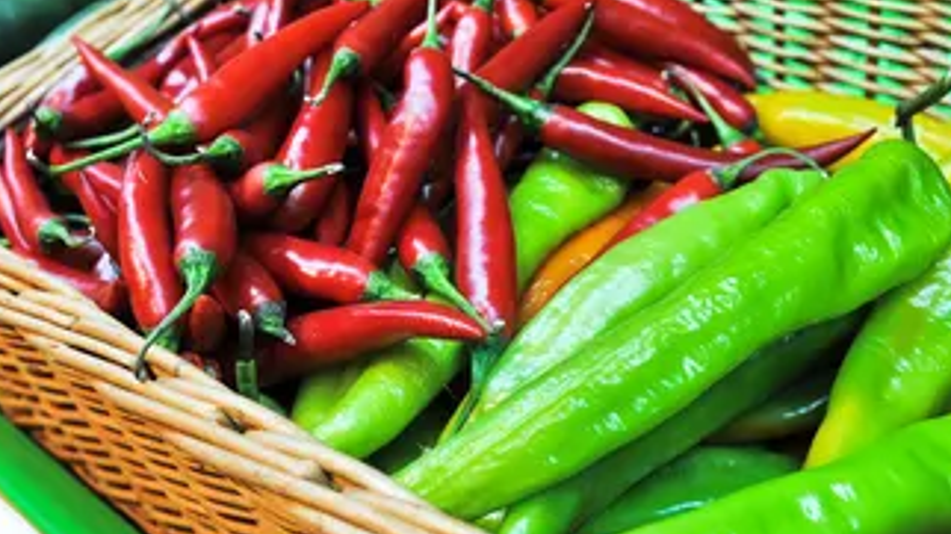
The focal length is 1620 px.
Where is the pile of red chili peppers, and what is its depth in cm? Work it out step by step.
Location: (361, 131)
Opposite edges: (16, 246), (725, 33)
Size in pixels = √((725 - 16)² + (246 - 33)²) = 740 px
Physical size ≈ 27.4 cm
Depth = focal length × physical size / size in pixels = 1620 × 27.4 / 740 = 60.0 cm
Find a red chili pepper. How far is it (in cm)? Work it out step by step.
Location: (645, 146)
Opposite edges: (471, 78), (860, 146)
Size in pixels = √((860 - 471)² + (146 - 78)²) = 395 px
Physical size ≈ 14.2 cm
Depth = focal length × physical size / size in pixels = 1620 × 14.2 / 395 = 58.2 cm
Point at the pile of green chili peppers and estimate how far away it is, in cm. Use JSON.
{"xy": [819, 355], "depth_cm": 50.0}
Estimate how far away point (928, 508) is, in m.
0.414
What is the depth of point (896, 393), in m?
0.460
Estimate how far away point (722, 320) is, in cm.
44.9
